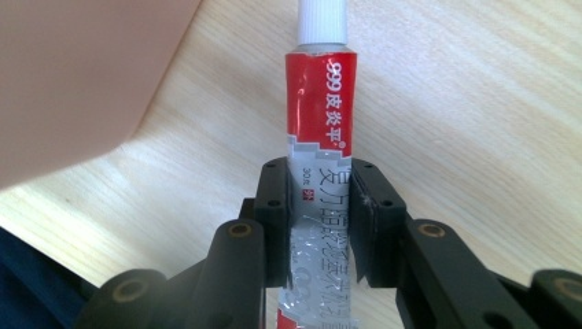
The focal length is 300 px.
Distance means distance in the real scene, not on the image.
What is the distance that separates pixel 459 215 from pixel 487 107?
0.046 metres

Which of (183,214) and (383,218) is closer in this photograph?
(383,218)

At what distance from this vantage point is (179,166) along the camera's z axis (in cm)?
13.5

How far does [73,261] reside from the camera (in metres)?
0.156

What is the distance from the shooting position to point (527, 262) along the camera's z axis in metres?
0.128

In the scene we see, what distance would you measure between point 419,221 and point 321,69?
0.155ft

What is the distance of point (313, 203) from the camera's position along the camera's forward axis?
0.092 m

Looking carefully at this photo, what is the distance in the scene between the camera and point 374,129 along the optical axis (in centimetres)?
12.1

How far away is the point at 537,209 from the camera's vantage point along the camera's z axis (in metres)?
0.121

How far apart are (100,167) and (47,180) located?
31 millimetres

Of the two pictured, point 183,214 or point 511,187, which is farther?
point 183,214

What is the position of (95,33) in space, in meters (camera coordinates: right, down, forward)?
(-0.051, -0.034, 0.078)

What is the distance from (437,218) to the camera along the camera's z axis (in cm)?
12.7

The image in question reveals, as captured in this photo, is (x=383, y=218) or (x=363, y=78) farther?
(x=363, y=78)

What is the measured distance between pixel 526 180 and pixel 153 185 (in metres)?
0.160

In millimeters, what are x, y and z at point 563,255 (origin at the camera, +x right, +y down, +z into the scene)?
(115, 39, 125)

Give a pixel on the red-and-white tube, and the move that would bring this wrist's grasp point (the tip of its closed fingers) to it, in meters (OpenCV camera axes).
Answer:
(319,137), offset (-0.001, -0.014, -0.025)

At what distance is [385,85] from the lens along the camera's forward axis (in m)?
0.116
